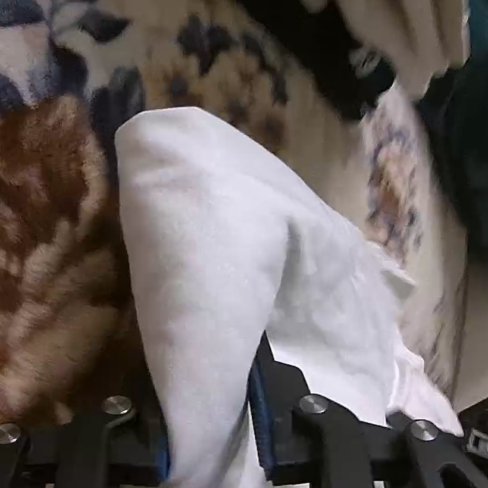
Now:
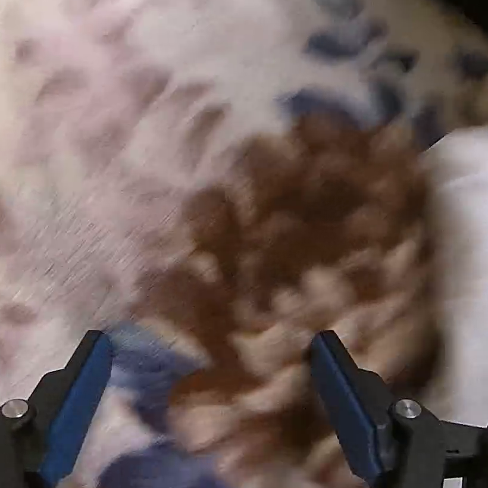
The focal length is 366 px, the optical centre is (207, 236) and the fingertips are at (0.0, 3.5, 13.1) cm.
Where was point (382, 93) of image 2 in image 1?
[64, 66]
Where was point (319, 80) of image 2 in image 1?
out of view
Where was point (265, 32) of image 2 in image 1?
out of view
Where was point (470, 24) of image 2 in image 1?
out of view
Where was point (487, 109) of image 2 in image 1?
[209, 89]
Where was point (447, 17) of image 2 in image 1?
out of view
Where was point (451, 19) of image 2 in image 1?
out of view
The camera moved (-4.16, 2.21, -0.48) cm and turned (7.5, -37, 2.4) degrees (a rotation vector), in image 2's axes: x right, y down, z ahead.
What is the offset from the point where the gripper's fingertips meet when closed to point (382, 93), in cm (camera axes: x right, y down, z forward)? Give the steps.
Same point in image 1: (64, 66)
Lens distortion: too large to triangulate
Estimated depth ≈ 14.3 cm
Right of the camera ≈ 7.9 cm
Down from the camera ≈ -6.5 cm
From the fingertips = (right, down, depth) - fingertips = (7.9, -6.5, 14.3) - (0.0, 3.5, 13.1) = (7.9, -10.0, 1.2) cm
Is that point where the fingertips would close? no
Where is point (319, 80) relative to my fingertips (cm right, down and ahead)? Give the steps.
Same point in image 1: out of view, so can't triangulate
Estimated depth ≈ 14.3 cm
Right of the camera ≈ 4.9 cm
Down from the camera ≈ -6.8 cm
From the fingertips = (right, down, depth) - fingertips = (4.9, -6.8, 14.3) - (0.0, 3.5, 13.1) = (4.9, -10.3, 1.2) cm
Is that point where the fingertips would close? no
